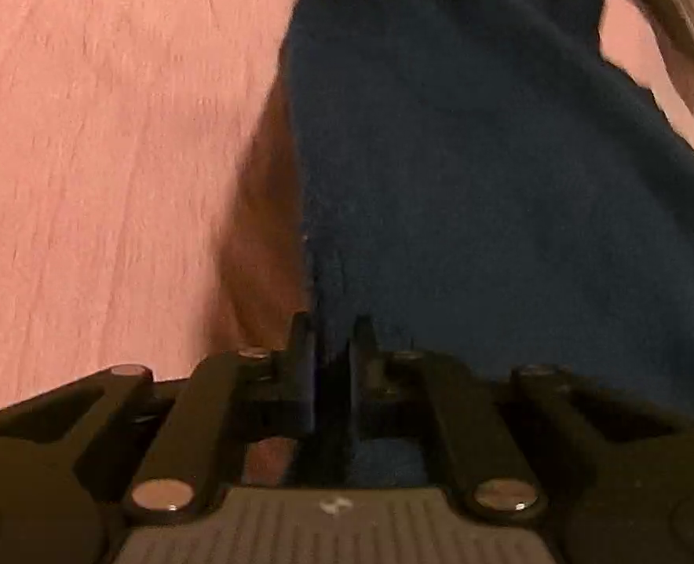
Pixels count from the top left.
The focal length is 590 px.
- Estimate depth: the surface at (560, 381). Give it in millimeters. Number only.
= 94
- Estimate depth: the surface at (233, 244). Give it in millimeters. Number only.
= 226
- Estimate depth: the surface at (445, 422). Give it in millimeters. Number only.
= 84
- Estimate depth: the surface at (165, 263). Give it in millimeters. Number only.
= 207
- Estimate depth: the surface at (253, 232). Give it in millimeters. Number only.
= 233
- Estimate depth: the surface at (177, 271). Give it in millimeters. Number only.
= 209
